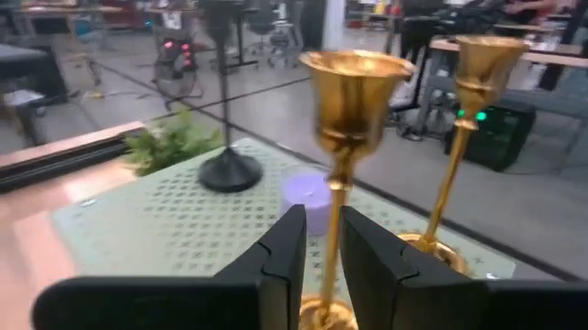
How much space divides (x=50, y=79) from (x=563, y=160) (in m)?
4.882

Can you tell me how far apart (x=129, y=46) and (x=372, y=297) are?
5626 millimetres

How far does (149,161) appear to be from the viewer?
422 millimetres

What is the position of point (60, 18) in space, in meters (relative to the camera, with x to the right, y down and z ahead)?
(-3.302, -2.080, 4.176)

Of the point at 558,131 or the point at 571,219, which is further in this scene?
the point at 558,131

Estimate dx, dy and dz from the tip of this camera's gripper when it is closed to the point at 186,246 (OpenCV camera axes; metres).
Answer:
(-0.095, 0.044, 0.124)

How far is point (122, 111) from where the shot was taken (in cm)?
301.1

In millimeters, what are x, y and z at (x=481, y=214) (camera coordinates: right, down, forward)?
(1140, 292, 1812)

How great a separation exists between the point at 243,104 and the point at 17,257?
2.988 metres

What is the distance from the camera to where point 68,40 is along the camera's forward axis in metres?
4.331

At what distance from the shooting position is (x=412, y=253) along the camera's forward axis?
2.69 inches

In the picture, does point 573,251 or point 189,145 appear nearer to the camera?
point 189,145

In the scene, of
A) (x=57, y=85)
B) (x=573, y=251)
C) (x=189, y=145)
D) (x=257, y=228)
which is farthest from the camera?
(x=57, y=85)

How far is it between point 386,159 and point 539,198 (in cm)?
102.5

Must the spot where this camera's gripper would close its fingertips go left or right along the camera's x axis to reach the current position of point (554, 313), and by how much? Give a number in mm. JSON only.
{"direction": "right", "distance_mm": 21}

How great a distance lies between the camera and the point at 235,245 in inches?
9.12

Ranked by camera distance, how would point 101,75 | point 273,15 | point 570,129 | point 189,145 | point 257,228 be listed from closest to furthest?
point 257,228 < point 189,145 < point 570,129 < point 101,75 < point 273,15

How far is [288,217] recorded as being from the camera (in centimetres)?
9.2

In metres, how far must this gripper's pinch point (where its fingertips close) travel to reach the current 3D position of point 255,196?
0.184

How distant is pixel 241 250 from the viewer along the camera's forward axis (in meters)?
0.227

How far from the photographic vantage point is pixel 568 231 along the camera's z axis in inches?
67.71

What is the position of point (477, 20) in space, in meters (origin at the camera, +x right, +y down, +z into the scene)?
(1.416, -1.134, 2.303)

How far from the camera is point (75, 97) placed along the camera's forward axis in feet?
10.784

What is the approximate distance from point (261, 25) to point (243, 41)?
1.292 feet

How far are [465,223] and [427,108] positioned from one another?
1052 mm

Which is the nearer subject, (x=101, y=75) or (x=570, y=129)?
(x=570, y=129)

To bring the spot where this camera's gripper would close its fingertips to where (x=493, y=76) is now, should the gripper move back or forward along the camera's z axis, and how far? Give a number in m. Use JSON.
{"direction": "forward", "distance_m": 0.059}
